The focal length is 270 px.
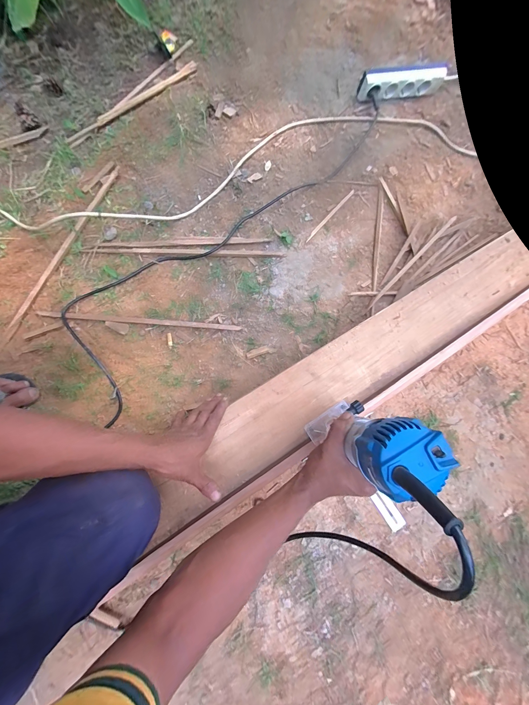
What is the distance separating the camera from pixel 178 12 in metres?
0.791

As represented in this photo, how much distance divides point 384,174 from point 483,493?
0.793 metres

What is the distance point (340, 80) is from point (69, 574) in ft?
3.999

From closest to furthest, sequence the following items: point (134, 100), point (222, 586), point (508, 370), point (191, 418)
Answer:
point (222, 586) < point (191, 418) < point (508, 370) < point (134, 100)

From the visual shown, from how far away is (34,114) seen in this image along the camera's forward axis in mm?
672

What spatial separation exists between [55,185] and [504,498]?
1.230 meters

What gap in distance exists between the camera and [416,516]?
1.810 feet

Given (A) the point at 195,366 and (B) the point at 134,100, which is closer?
(A) the point at 195,366

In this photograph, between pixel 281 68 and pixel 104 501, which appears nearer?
pixel 104 501

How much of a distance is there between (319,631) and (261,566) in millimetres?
320

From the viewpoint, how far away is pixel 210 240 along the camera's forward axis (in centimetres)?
65.3

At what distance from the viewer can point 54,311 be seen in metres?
0.592

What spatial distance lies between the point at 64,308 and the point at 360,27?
1.164 m

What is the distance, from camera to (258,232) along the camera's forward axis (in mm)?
674

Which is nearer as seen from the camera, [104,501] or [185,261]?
[104,501]

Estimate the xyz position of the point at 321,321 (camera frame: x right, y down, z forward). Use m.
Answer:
(0.132, -0.071, 0.629)

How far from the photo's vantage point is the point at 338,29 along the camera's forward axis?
0.818 meters

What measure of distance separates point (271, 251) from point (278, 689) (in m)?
0.868

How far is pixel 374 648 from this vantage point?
505 mm

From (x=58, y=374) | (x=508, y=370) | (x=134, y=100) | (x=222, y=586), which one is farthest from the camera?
(x=134, y=100)

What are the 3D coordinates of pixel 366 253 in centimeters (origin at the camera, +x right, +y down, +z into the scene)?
(25.4, -24.6, 67.5)

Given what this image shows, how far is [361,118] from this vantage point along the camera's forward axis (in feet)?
2.478

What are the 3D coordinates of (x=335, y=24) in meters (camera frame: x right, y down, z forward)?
(0.214, -0.988, 0.816)
